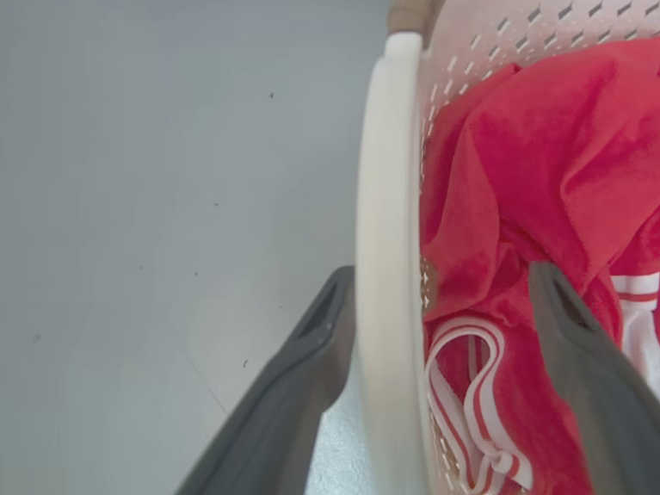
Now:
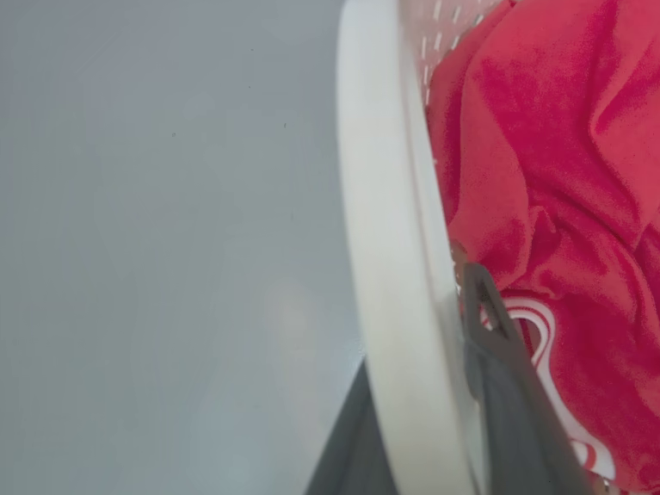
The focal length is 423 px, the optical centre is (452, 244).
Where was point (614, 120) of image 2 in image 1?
moved
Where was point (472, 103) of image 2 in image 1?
moved
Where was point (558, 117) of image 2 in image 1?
moved
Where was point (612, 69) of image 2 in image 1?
moved
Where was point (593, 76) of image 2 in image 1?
moved
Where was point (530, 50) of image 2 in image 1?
moved
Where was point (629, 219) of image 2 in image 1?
moved
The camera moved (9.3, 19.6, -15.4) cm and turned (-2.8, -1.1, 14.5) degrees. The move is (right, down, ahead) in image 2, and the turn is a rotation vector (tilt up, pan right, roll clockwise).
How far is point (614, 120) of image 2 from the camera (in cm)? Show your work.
In image 1: it moved, so can't triangulate
Depth by eye: about 13.6 cm
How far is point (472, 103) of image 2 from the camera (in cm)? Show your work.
In image 1: it moved, so can't triangulate
Depth by eye: about 13.4 cm
